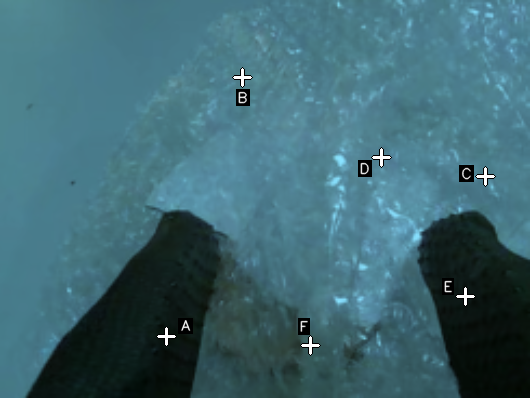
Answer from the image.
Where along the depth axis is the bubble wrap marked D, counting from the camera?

4.4 in

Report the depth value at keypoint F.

3.8 in

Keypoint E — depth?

3.1 in

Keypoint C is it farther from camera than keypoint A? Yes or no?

yes

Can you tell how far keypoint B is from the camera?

5.6 in

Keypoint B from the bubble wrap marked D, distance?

2.1 in

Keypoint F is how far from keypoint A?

1.5 in

